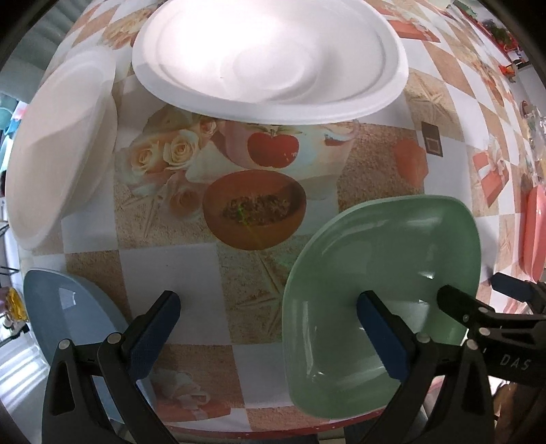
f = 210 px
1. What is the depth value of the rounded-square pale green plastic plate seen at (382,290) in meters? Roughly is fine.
0.11
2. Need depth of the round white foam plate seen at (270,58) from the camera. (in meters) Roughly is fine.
0.09
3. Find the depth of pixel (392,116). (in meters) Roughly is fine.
0.10
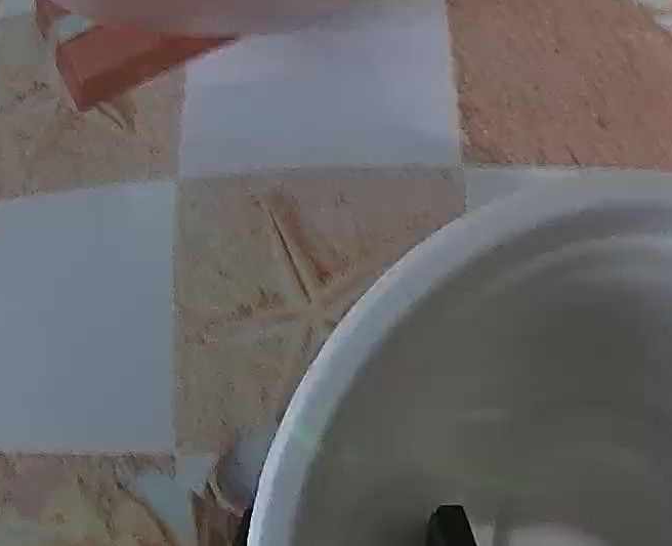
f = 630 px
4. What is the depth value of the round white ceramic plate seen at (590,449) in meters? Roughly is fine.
0.12
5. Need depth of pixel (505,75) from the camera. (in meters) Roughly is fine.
0.15
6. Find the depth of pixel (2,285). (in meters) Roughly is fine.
0.15
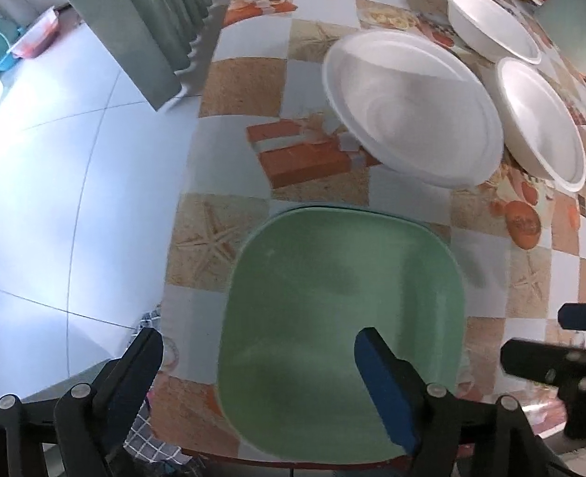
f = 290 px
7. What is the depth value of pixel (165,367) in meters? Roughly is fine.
0.16
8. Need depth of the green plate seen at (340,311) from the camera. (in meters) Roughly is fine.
0.16
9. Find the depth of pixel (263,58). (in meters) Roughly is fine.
0.20
